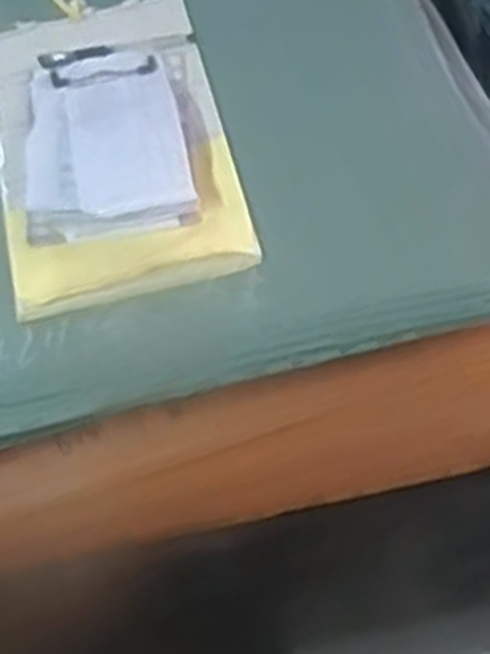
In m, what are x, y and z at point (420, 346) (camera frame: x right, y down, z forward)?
(0.146, 0.016, 0.798)

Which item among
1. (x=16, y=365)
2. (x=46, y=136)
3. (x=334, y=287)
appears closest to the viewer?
(x=16, y=365)

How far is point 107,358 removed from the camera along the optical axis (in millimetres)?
777

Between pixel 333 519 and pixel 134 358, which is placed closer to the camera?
pixel 134 358

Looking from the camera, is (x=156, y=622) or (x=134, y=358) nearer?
(x=134, y=358)

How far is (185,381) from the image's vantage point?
2.559 feet

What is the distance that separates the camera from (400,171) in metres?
1.032

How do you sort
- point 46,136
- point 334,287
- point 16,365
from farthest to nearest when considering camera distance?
point 334,287
point 46,136
point 16,365

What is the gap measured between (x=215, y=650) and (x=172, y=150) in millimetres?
639

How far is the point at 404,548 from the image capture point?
3.654 feet

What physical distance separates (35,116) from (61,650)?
648 millimetres

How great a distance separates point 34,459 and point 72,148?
276mm

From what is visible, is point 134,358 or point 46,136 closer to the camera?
point 134,358

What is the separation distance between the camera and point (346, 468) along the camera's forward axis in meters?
0.820

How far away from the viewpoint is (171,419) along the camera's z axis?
79.1cm

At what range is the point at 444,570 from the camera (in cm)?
114.0

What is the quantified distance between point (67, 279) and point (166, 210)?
0.328ft

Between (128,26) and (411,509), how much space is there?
593mm

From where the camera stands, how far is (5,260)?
33.20 inches

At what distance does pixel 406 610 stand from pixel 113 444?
1.852 feet

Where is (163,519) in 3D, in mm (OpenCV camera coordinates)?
(-73, 170, 842)

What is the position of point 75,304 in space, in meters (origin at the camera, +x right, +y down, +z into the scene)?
(-0.137, -0.017, 0.800)

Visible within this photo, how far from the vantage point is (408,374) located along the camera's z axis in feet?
2.626
